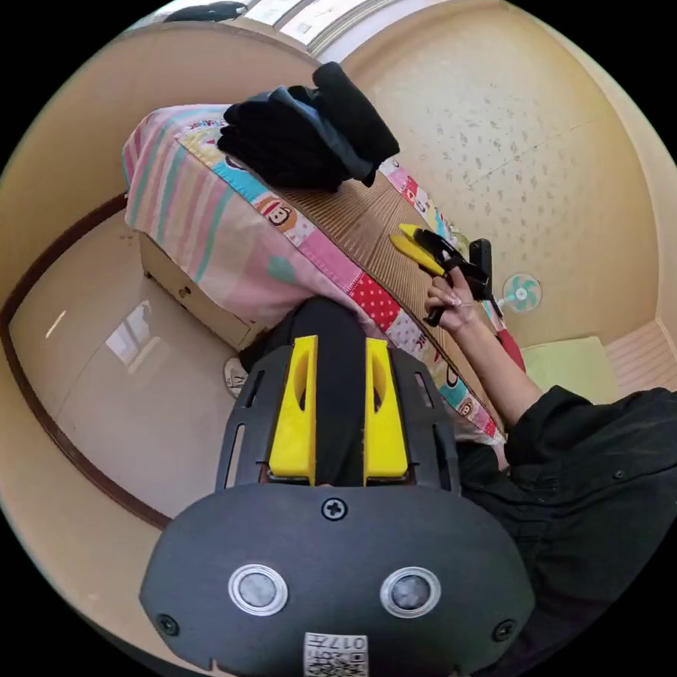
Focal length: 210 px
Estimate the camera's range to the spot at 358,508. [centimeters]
4.5cm.
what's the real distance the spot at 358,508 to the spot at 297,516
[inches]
0.6in.
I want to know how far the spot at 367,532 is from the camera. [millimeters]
39mm.
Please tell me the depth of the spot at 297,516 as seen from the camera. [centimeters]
4.3cm.
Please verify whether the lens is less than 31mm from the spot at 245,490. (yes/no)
No.
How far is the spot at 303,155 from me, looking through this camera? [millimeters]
268mm.
